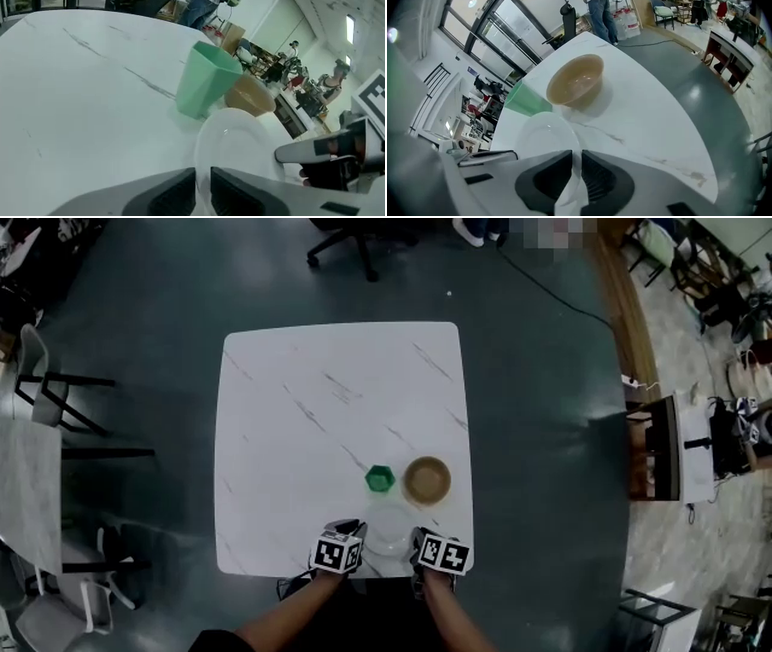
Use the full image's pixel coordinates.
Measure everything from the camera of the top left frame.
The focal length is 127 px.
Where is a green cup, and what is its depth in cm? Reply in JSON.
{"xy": [206, 79], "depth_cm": 13.2}
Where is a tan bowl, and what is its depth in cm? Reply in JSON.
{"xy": [254, 96], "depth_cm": 28.2}
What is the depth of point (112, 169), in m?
0.10
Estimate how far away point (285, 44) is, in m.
3.70
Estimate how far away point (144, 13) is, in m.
1.05
